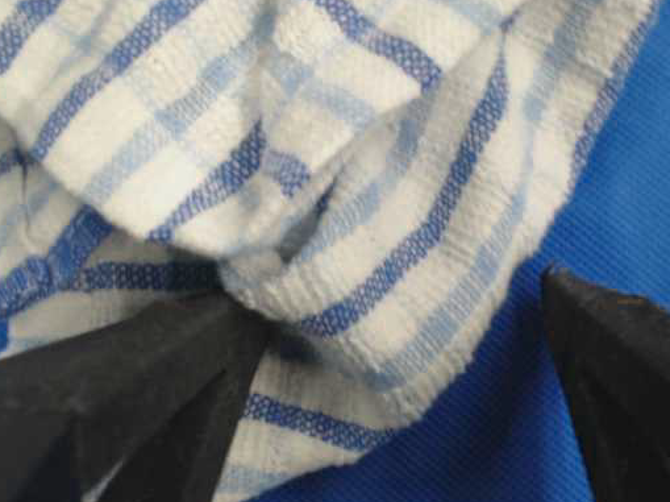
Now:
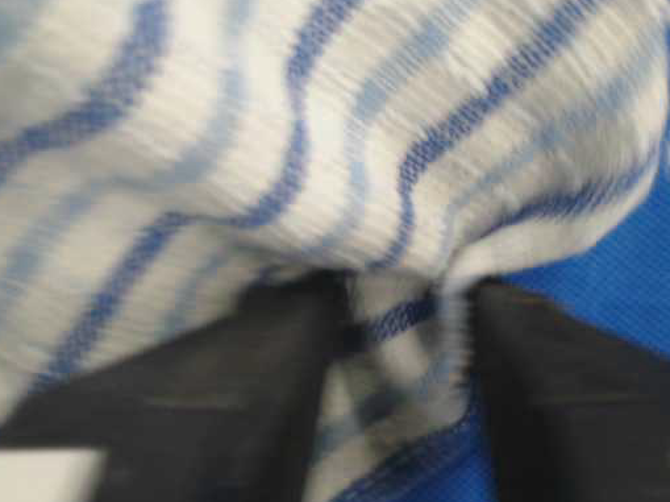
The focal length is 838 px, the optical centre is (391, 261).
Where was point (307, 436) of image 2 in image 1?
on the gripper
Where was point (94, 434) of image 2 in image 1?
on the gripper
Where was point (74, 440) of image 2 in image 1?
on the gripper
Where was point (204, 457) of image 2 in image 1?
on the gripper
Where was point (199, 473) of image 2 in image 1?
on the gripper
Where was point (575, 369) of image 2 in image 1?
on the gripper
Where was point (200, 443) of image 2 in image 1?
on the gripper
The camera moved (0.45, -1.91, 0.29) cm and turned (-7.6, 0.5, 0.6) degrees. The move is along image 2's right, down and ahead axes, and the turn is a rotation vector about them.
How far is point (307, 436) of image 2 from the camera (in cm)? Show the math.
Match in image 1: it moves with the camera, so can't triangulate
Depth by eye ≈ 13.2 cm
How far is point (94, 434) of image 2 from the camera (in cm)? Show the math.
Match in image 1: it moves with the camera, so can't triangulate
Depth by eye ≈ 9.0 cm
